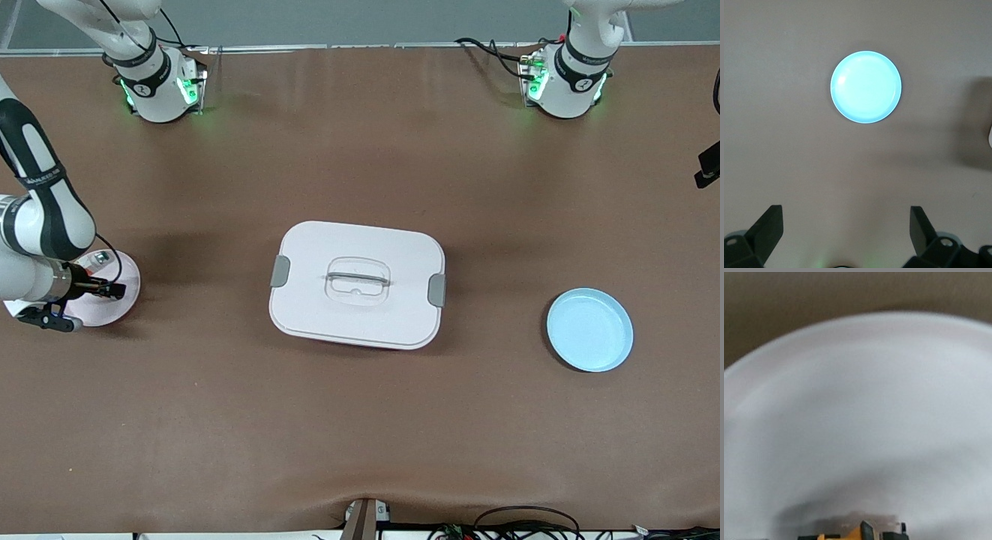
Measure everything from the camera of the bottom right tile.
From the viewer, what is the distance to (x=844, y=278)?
0.135 m

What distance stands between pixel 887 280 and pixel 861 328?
0.068 feet

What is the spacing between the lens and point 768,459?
0.152 m

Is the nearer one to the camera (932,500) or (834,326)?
(834,326)

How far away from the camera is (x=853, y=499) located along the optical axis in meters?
0.157

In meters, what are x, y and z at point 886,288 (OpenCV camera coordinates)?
(0.009, -0.038, 0.136)

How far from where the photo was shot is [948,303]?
137 millimetres

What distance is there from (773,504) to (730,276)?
0.085 m

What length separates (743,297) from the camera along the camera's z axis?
0.137 meters

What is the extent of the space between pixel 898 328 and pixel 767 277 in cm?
4.6

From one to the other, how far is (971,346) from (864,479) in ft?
0.205

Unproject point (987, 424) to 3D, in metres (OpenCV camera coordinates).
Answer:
(0.047, 0.007, 0.147)

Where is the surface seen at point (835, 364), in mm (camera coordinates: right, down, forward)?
(-8, -14, 139)

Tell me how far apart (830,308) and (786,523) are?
0.086 meters

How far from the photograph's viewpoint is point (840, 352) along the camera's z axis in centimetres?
13.7

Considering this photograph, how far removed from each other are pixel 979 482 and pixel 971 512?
1.4 centimetres

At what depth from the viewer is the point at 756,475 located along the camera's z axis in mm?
153

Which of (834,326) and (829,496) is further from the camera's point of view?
(829,496)

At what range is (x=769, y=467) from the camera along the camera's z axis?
0.500 feet

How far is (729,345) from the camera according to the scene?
0.466 ft

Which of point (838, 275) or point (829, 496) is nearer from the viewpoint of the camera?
point (838, 275)
